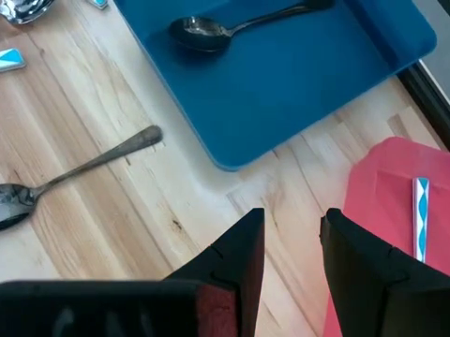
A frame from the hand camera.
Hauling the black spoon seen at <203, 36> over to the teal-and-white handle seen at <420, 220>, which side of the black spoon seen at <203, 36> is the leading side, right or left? right
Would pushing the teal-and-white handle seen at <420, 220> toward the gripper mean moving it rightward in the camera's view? no
